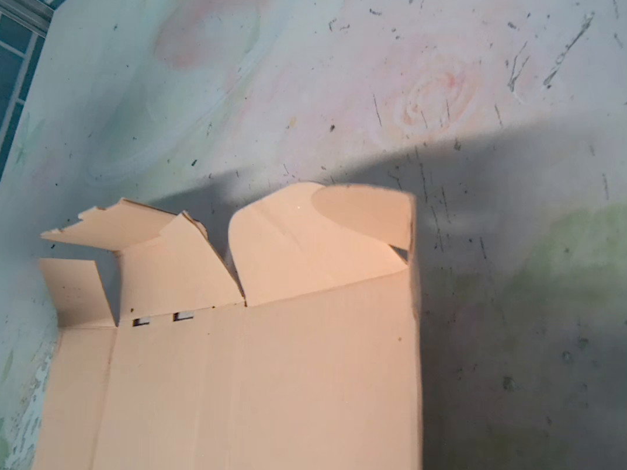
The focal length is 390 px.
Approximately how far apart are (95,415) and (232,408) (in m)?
0.13

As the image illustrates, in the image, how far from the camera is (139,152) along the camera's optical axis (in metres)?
0.37

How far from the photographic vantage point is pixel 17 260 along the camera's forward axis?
517mm

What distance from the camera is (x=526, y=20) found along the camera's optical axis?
14.8 cm

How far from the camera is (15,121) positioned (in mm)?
750

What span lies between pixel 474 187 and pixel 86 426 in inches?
10.73

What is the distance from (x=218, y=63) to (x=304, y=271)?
0.664 ft

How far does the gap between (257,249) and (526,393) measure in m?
0.12

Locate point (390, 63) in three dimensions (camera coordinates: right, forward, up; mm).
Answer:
(39, 195, 76)

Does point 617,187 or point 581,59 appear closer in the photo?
point 617,187

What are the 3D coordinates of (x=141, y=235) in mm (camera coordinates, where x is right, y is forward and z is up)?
(-95, 263, -3)

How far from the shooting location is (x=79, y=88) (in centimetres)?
53.6

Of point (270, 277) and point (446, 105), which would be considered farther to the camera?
point (270, 277)

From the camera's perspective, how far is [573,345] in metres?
0.10

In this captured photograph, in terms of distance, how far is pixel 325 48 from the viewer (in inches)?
9.27

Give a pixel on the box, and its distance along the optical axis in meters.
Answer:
(235,430), 0.184 meters

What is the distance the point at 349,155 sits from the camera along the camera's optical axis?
19.7 centimetres

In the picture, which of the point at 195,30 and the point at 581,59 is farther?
the point at 195,30
